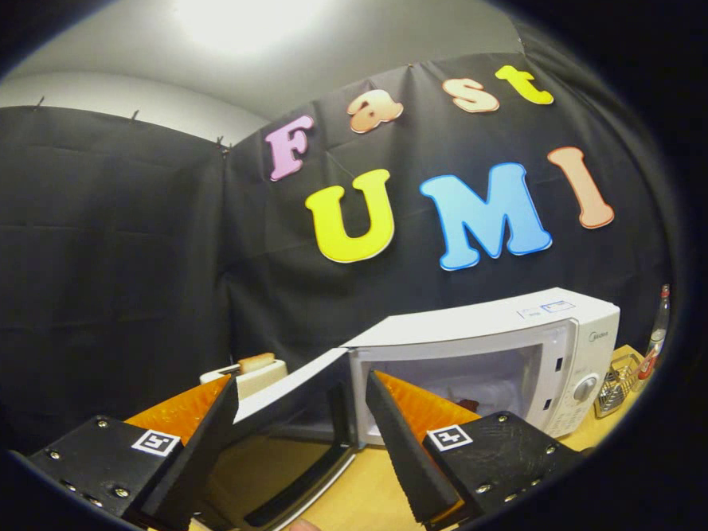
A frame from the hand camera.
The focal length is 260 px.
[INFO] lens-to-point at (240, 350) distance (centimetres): 93
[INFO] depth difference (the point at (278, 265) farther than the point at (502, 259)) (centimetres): 30
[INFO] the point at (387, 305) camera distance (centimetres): 75
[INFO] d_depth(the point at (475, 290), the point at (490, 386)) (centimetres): 24
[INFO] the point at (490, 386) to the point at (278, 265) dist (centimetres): 81
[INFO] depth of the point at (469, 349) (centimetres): 26
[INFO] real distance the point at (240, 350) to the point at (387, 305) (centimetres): 64
